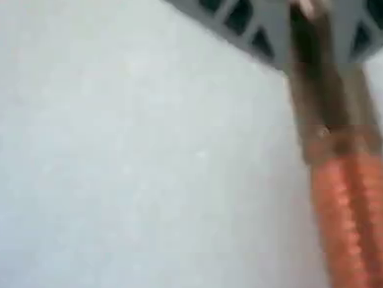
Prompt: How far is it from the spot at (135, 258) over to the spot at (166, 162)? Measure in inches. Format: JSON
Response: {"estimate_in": 1.8}

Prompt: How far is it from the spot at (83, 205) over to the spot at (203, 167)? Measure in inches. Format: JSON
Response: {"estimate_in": 1.6}

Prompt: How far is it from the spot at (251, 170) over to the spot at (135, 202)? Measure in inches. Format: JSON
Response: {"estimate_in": 1.5}

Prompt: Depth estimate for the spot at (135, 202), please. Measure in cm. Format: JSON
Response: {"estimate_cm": 14.4}

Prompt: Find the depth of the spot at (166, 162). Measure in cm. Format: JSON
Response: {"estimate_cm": 13.4}

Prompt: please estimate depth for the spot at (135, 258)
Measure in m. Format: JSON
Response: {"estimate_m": 0.160}

